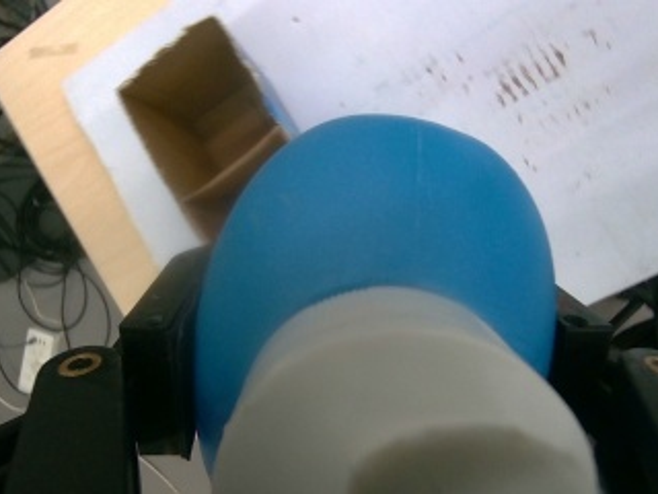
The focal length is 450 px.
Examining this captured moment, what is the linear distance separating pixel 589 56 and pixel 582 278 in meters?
0.222

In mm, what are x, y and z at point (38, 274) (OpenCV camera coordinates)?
(-889, 85, 1299)

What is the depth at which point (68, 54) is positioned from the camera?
51.1 centimetres

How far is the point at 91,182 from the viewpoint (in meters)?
0.531

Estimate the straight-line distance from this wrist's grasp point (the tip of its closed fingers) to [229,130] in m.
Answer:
0.416

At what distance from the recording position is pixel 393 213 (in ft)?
0.234

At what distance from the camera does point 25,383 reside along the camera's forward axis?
1359 mm

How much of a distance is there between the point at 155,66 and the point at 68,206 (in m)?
0.290

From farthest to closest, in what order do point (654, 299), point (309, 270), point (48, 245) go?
point (48, 245)
point (654, 299)
point (309, 270)

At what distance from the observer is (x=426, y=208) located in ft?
0.236

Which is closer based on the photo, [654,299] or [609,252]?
[609,252]

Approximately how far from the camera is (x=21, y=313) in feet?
4.347

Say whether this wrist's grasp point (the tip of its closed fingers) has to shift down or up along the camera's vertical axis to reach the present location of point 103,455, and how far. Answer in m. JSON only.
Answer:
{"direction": "down", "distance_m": 0.017}

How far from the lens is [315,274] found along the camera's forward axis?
69 mm

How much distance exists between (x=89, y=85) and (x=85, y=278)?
36.82 inches

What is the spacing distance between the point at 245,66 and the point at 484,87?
260mm

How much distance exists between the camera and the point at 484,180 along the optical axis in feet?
0.251

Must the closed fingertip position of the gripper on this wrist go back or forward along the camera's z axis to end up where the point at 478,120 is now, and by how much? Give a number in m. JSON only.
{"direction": "forward", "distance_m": 0.356}

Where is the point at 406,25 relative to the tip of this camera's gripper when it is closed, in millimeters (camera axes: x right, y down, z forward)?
(77, -235, 350)

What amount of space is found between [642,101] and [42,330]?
1535 millimetres

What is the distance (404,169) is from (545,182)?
17.86 inches

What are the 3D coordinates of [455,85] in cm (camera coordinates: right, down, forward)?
(12.9, -16.6, 46.7)

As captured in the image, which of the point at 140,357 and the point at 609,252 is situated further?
the point at 609,252

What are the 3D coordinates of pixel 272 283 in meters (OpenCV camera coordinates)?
(-0.009, 0.006, 0.070)

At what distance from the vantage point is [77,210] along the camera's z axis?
53.9 centimetres

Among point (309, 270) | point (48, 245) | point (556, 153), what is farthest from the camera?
point (48, 245)
